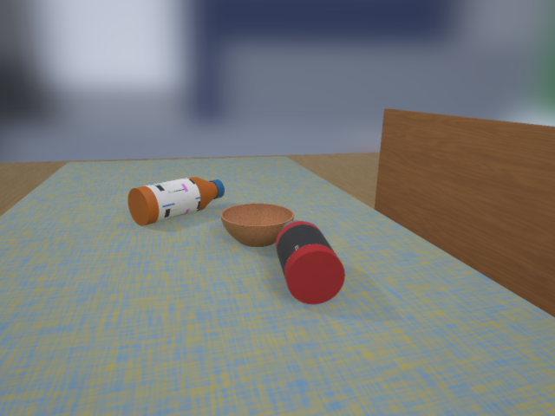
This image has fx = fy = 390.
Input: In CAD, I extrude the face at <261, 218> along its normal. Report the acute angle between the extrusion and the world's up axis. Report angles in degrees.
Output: about 55 deg
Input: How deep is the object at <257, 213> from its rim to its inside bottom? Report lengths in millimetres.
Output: about 30mm
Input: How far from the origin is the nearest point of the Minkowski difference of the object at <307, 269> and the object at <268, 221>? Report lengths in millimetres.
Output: about 6mm
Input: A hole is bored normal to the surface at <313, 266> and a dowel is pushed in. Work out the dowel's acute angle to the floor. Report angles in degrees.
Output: about 0 deg
